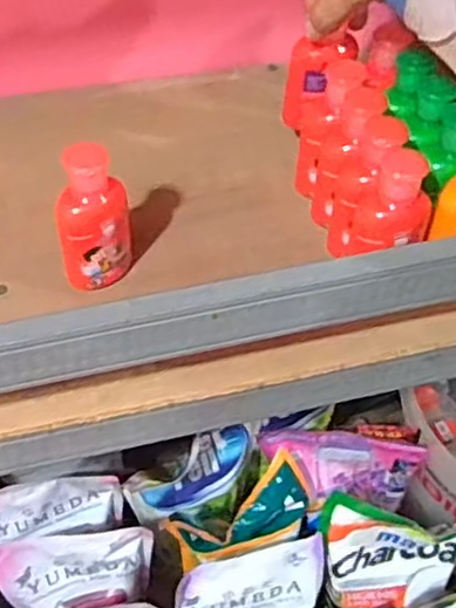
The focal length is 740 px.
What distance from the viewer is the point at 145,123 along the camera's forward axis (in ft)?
1.835

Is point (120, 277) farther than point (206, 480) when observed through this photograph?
No

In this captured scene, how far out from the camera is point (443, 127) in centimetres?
43.3

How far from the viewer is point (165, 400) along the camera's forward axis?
0.393m

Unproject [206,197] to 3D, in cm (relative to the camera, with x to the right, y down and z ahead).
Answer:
(-1.5, -7.2, 50.9)

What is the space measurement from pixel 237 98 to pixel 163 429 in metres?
0.285

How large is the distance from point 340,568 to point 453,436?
16.0 cm

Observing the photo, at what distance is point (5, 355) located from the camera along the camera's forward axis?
1.078ft

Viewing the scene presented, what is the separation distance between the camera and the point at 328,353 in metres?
0.417

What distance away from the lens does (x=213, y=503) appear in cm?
70.6

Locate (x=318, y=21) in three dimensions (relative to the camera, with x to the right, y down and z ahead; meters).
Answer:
(0.051, -0.161, 0.436)

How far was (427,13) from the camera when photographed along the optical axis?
371mm

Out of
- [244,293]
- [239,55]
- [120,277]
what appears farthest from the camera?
[239,55]

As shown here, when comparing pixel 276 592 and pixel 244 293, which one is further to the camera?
pixel 276 592

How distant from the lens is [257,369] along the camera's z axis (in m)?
0.406

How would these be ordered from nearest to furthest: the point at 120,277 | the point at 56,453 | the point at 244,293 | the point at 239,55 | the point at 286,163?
the point at 244,293, the point at 56,453, the point at 120,277, the point at 286,163, the point at 239,55

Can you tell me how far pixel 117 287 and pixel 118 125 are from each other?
0.160 m

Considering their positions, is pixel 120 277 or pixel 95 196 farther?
pixel 120 277

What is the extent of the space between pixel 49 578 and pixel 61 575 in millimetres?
10

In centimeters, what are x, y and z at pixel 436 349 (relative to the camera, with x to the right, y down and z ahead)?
(11.7, 2.6, 42.4)

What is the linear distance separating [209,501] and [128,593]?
0.112m

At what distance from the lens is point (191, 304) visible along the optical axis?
1.122ft

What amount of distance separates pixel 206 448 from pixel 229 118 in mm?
302
